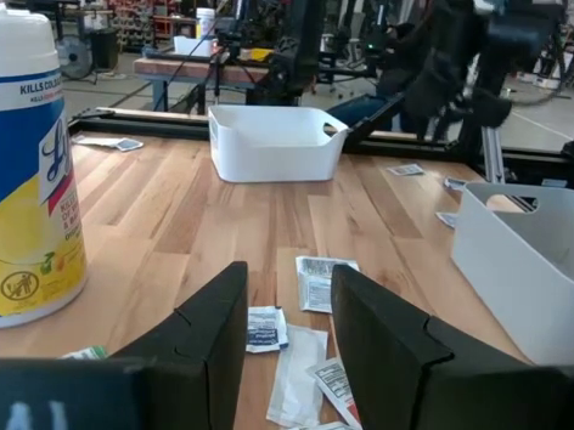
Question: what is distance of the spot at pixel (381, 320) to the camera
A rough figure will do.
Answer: 8 cm

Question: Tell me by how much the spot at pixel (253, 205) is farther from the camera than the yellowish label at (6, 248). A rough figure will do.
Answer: 26 cm

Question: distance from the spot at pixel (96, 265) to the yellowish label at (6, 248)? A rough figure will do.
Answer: 11 cm

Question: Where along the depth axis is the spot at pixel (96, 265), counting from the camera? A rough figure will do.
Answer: 36 cm

